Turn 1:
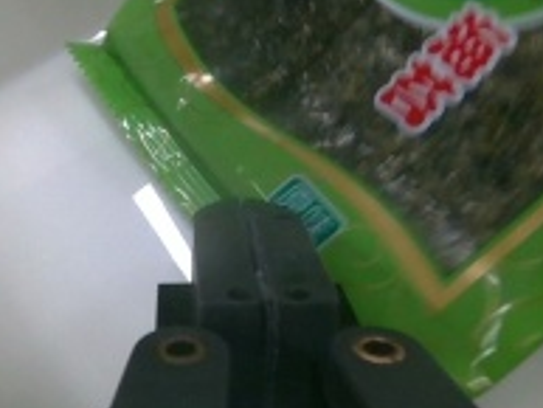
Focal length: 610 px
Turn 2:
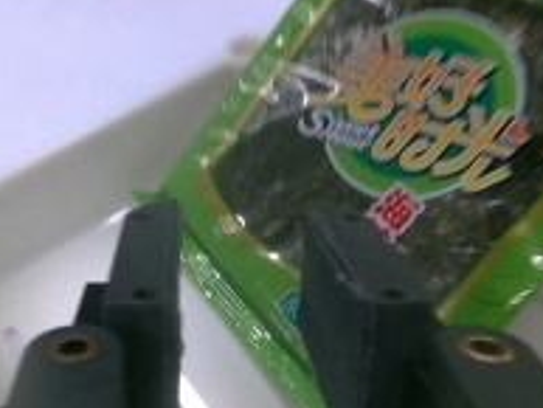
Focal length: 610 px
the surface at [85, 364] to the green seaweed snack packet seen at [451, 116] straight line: 121 mm
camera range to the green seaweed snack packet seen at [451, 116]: 159 mm
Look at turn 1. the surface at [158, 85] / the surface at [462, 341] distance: 69 mm
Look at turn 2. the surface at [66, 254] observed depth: 198 mm
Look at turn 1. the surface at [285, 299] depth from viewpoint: 73 mm
